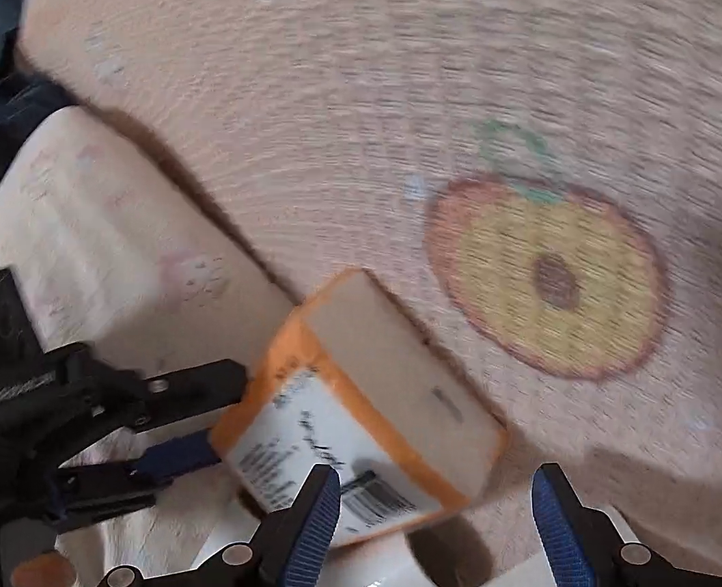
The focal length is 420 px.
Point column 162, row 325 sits 18.1 cm from the camera.
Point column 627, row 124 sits 6.6 cm from the camera.
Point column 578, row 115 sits 7.2 cm from the camera.
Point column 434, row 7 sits 7.8 cm from the camera.
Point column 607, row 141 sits 7.1 cm from the camera.
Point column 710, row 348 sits 7.4 cm from the camera.
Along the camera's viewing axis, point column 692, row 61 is 4.9 cm out.
